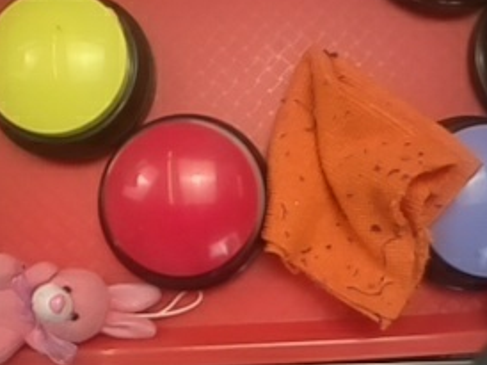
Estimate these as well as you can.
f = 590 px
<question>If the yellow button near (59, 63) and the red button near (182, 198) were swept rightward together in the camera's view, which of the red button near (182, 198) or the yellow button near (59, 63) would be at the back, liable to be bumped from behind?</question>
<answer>The yellow button.</answer>
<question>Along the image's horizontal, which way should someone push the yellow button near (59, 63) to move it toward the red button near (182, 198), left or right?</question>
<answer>Right.</answer>
